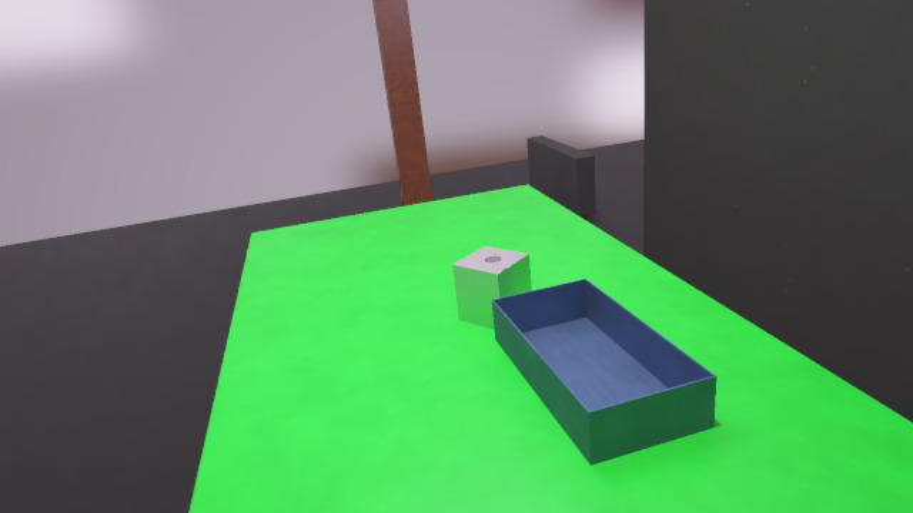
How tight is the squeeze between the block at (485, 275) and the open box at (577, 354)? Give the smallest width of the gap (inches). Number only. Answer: 0.5
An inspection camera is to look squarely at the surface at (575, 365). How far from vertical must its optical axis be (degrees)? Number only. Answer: 0
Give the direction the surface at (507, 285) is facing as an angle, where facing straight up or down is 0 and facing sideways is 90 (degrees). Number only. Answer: 90
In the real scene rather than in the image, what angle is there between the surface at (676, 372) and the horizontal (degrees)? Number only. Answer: 90
